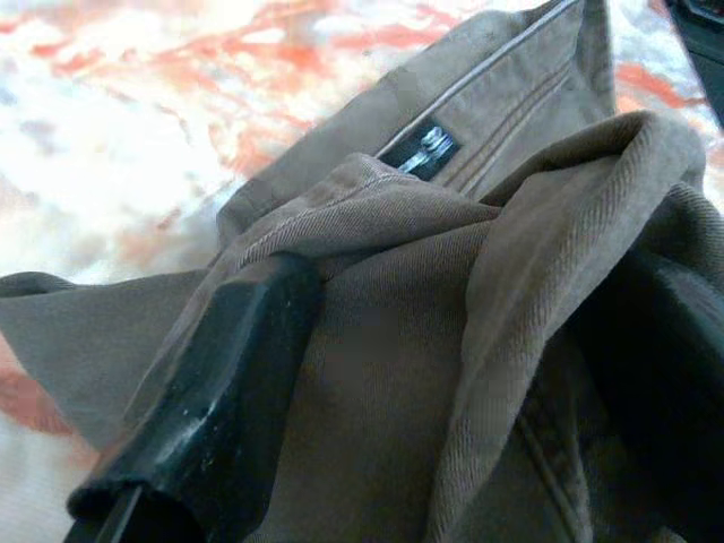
Between point (514,35) and point (505,282), the more distant from the lens is point (514,35).
The actual distance between point (167,289) and point (42,174) is close to 0.104 m.
In the real scene, point (286,31) and point (239,87) are separated by 0.056 m, point to point.
From the viewpoint of this photo, point (167,289) is 0.116 m away.
For point (246,276) versus point (239,87), the deeper object is point (239,87).
Seen from the camera, point (42,174) lies at a depth of 0.177 m.
